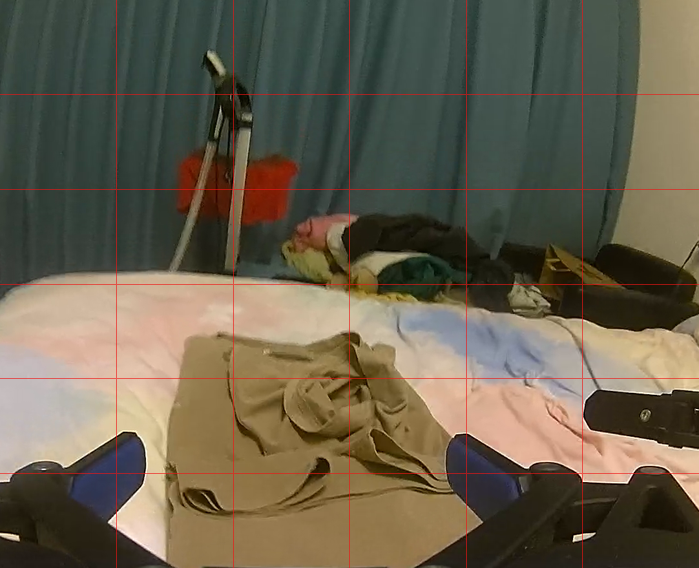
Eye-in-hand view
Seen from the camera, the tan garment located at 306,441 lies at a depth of 0.376 meters.
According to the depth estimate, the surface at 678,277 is 1.538 meters from the camera.
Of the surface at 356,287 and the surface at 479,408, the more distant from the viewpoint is the surface at 356,287.
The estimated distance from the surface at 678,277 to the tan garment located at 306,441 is 1.753 meters.
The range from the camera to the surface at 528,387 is 0.600 meters.
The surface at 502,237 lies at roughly 1.878 meters from the camera.
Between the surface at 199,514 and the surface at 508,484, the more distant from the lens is the surface at 199,514.
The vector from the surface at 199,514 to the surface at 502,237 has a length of 1.773 meters.
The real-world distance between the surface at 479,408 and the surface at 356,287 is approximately 0.925 meters.
